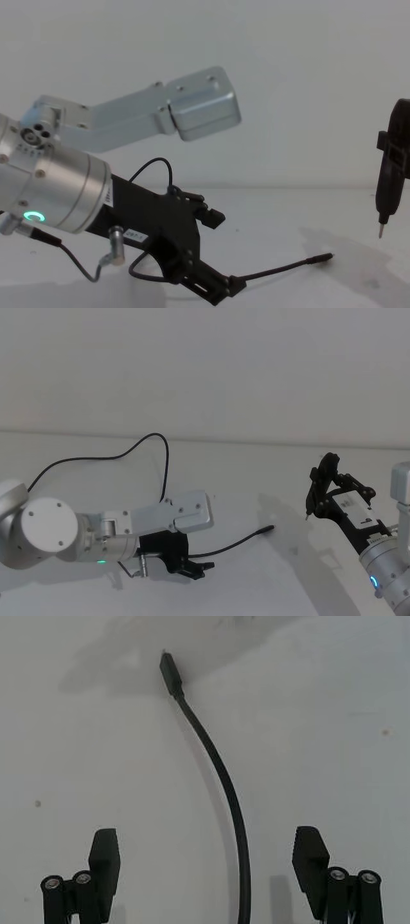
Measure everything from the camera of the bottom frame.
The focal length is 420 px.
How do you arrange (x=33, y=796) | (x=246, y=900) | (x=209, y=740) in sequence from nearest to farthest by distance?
(x=246, y=900) < (x=209, y=740) < (x=33, y=796)

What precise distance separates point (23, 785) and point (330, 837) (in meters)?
0.212

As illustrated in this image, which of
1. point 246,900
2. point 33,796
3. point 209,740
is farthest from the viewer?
point 33,796

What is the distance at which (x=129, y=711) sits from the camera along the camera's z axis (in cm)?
28.0

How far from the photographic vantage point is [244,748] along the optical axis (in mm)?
234

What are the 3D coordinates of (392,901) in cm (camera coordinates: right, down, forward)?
(8.1, 5.7, 17.8)

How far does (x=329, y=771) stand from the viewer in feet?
0.702

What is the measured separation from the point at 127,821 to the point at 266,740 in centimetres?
9.3

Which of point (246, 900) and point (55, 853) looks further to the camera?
point (55, 853)

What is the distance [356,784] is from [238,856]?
0.069 m

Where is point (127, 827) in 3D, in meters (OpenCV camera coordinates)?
(-0.046, 0.034, 0.243)

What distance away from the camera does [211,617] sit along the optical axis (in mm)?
289

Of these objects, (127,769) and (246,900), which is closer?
(246,900)

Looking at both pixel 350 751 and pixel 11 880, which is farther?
pixel 11 880

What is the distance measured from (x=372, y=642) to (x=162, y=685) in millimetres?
129

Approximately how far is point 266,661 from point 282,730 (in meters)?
0.051

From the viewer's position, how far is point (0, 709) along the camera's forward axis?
1.100 ft

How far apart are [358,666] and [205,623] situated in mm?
108

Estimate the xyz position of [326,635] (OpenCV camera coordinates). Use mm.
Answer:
(72, -80, 253)

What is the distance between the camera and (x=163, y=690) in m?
0.273

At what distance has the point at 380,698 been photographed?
0.224 m

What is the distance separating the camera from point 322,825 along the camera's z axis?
202 mm

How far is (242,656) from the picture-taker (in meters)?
0.264
